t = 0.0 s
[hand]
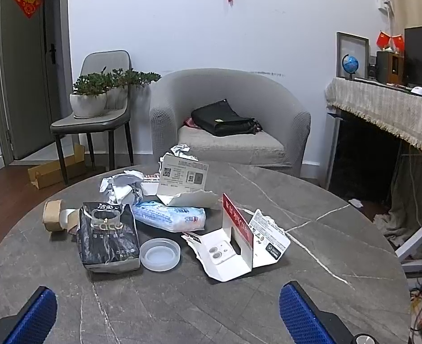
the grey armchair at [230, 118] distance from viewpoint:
1.4 m
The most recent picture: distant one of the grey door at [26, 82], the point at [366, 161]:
The grey door at [26, 82]
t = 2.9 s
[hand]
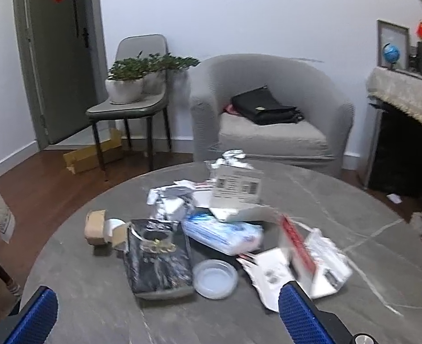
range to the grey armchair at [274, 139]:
1.1 m
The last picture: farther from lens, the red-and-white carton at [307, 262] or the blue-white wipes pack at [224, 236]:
The blue-white wipes pack
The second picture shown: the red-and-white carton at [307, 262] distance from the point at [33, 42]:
2.6 m
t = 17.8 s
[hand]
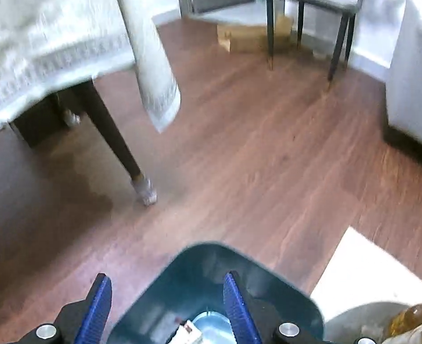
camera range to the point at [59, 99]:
0.9 m
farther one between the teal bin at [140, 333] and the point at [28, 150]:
The point at [28, 150]
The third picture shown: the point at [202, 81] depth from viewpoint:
1.2 m
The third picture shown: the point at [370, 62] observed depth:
1.3 m
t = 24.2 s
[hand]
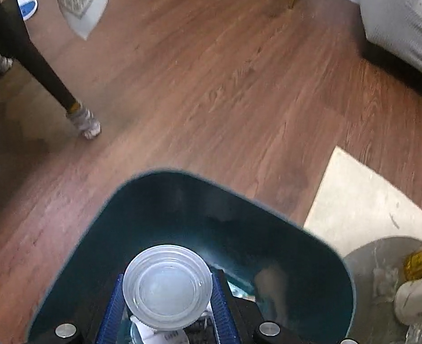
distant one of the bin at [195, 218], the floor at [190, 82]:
The floor
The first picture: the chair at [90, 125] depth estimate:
1.3 m
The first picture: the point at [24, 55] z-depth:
2.0 m
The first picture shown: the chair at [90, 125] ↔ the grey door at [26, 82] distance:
1.5 m
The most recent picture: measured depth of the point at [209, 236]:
0.3 m
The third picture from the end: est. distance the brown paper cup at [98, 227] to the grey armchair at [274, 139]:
1.0 m
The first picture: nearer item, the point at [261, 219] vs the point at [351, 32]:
The point at [261, 219]
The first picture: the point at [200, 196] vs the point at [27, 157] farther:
The point at [27, 157]
